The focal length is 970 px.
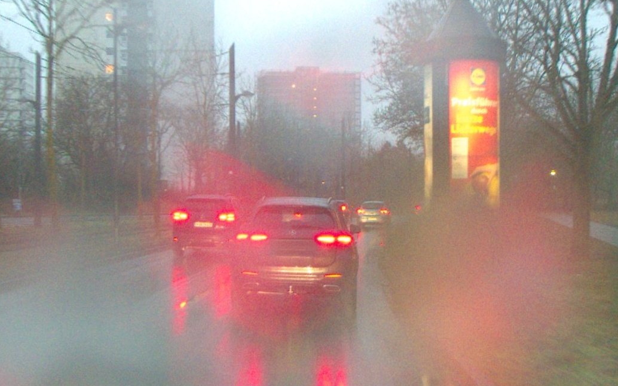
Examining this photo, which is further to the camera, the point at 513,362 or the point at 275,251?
the point at 275,251

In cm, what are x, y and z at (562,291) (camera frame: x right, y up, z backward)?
(371, -138, -1432)

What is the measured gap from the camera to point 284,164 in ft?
43.4

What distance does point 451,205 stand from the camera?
18374 mm

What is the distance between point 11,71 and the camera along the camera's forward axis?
1698 inches

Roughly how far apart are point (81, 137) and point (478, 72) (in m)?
37.6

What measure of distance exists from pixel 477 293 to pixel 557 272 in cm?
481

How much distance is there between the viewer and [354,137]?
13.2 metres

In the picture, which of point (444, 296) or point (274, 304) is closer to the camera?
point (274, 304)

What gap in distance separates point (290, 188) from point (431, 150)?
19.8ft

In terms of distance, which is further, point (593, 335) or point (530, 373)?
point (593, 335)

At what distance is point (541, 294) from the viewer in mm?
14141

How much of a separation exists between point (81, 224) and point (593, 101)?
1356 inches

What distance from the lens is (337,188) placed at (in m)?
13.2

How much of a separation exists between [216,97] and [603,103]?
22356 mm

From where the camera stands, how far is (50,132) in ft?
73.1

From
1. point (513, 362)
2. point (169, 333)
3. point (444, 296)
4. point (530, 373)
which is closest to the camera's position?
point (530, 373)

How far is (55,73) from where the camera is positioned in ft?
72.8

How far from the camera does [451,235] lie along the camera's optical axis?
18258 millimetres

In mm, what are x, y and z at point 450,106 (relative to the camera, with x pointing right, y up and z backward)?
(2667, 1564, -18329)

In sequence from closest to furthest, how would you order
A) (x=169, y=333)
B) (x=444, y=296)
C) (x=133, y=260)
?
1. (x=169, y=333)
2. (x=444, y=296)
3. (x=133, y=260)

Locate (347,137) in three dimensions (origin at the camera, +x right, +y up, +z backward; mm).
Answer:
(526, 723, -13264)

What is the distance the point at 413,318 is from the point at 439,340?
274cm
